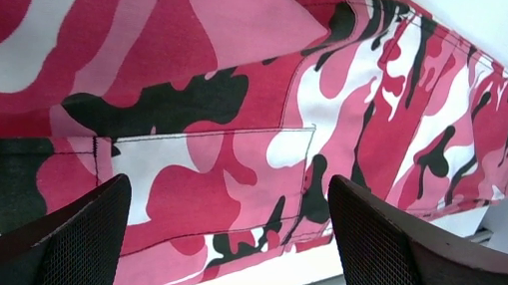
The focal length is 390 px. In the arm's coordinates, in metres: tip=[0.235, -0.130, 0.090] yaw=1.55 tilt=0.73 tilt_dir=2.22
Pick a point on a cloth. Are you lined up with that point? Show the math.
Cloth: pixel (166, 40)
Going straight down, the gripper lands at: (152, 121)
Error right in the image ~ 0.002 m
Error up in the image ~ 0.045 m
Image right, in the arm's axes = (cos(yaw), sin(yaw)) = (cos(1.55), sin(1.55)) = (0.021, 1.000)
Image up, in the arm's axes = (-sin(yaw), cos(yaw)) = (-1.000, 0.021)
Move = error right * image right + error up * image up = 0.002 * (0.021, 1.000) + 0.045 * (-1.000, 0.021) = (-0.045, 0.003) m
New position = tip + move = (0.235, -0.130) + (-0.045, 0.003) = (0.190, -0.127) m
Length of the move = sqrt((-0.045)**2 + 0.003**2) = 0.045 m
Lined up (within 0.02 m)? 0.045 >= 0.02, so no
